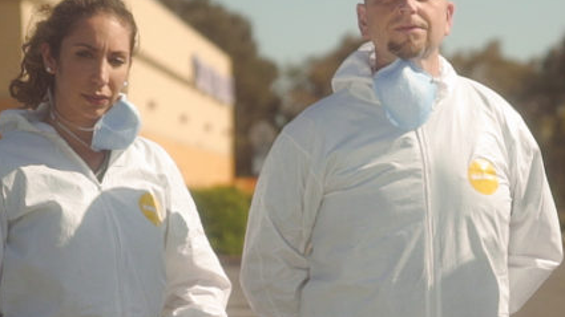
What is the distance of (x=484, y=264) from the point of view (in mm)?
3035

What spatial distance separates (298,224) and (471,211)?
47 cm

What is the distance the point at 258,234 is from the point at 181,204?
0.23 m

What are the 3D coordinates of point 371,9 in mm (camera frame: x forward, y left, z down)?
(3119, -241, -400)

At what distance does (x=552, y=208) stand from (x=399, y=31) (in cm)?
72

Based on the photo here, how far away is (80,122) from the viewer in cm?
306

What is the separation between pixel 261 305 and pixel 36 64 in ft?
2.90

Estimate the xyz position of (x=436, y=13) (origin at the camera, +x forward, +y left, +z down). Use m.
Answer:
(3.12, -0.42, -0.39)

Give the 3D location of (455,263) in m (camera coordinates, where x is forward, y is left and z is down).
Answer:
(3.00, -0.45, 0.28)

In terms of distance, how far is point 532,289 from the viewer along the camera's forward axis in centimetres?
323

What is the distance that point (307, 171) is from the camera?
3.11 meters

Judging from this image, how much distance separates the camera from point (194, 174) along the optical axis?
1948 inches

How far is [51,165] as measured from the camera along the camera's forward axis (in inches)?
115

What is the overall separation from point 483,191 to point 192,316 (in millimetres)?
853

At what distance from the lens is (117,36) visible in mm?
3066

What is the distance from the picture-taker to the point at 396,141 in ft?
10.0

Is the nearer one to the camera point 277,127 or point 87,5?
point 87,5

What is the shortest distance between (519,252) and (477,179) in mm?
343

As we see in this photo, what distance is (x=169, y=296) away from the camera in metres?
3.22

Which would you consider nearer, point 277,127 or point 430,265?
point 430,265
